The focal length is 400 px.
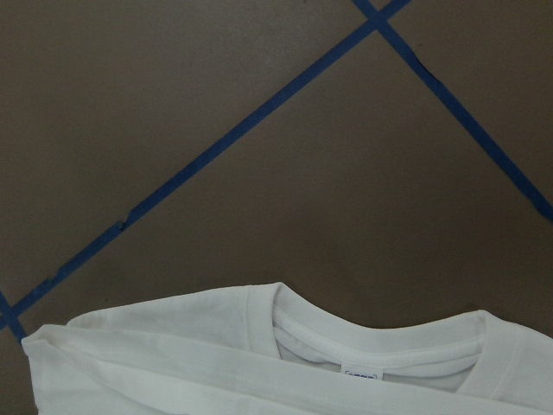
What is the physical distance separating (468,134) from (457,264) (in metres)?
0.098

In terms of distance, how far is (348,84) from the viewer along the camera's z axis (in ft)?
1.039

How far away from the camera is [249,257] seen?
311 mm

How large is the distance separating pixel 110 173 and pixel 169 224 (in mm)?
69

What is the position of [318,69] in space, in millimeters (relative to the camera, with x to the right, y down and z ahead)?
(33, -110, 321)

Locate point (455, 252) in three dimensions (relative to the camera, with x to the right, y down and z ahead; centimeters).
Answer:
(13.1, 3.4, 29.3)

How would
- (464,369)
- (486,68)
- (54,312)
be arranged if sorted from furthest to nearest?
(54,312), (486,68), (464,369)

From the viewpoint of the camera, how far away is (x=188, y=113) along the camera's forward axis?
32.8 centimetres

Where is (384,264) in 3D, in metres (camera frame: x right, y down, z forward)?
(0.079, 0.044, 0.298)

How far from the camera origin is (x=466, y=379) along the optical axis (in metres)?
0.282

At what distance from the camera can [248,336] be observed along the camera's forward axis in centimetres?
30.5

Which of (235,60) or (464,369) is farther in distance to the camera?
(235,60)

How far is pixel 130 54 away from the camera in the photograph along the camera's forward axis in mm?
344

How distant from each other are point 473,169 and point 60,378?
0.359 m

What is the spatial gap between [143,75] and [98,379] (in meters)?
0.249

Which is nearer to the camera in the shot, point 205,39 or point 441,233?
point 441,233

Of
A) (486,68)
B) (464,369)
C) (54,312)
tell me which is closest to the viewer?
(464,369)

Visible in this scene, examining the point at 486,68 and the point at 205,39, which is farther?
the point at 205,39

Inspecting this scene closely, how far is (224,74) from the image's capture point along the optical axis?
0.327 metres

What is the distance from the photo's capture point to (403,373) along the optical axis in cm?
28.9

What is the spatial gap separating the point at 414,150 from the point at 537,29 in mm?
131

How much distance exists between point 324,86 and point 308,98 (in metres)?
0.016

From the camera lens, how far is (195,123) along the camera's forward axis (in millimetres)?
326
